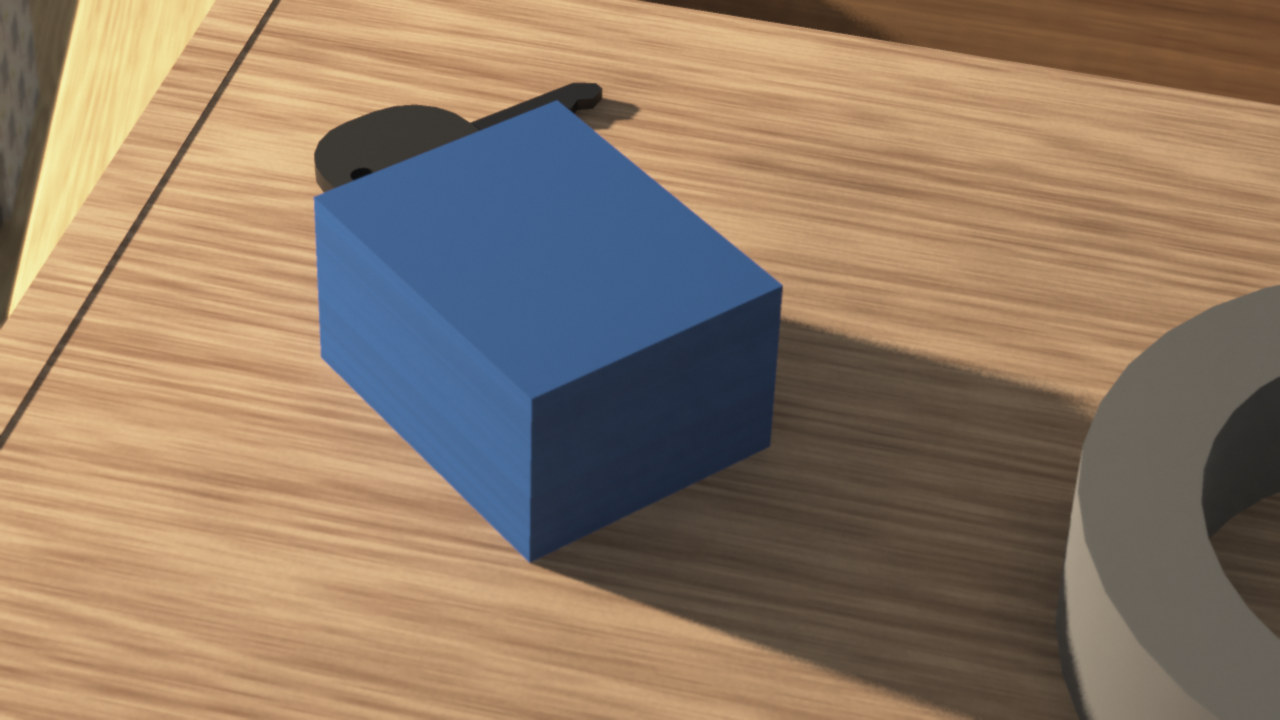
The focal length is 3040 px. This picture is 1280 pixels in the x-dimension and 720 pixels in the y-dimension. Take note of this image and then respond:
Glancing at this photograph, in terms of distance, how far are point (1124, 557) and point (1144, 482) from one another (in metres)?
0.015

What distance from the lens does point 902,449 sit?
17.14 inches

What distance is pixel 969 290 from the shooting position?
46.4 cm

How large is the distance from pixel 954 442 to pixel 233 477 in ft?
0.338

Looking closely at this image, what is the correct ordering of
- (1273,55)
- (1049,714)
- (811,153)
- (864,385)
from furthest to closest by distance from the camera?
(1273,55) > (811,153) > (864,385) > (1049,714)

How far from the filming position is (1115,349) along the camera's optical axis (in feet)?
1.490

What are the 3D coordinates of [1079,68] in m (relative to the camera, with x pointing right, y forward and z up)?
(0.090, 0.624, 0.060)

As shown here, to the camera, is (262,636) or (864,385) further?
(864,385)

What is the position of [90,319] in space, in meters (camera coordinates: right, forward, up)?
(-0.082, 0.452, 0.006)

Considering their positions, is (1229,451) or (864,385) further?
(864,385)

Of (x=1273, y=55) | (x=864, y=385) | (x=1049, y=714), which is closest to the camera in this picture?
(x=1049, y=714)

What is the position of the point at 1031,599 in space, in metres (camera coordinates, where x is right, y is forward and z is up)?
(0.053, 0.412, -0.033)

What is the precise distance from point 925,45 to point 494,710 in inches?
10.72

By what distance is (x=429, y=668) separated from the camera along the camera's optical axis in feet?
1.308

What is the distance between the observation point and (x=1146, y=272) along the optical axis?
1.538ft

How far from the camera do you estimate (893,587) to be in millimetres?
413

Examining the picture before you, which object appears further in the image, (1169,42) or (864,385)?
(1169,42)

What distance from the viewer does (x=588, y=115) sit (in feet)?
1.628

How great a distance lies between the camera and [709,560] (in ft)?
1.366

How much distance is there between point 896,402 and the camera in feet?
1.454

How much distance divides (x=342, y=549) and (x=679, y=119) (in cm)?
11.4

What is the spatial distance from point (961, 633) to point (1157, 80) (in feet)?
0.795

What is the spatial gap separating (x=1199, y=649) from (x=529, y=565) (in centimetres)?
9.4
